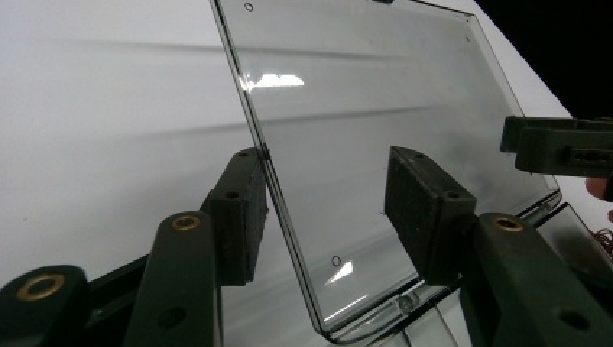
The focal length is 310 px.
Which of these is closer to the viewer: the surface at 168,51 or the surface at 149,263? The surface at 149,263.
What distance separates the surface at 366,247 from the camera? 153 mm.
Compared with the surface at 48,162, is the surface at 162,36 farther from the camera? Yes.
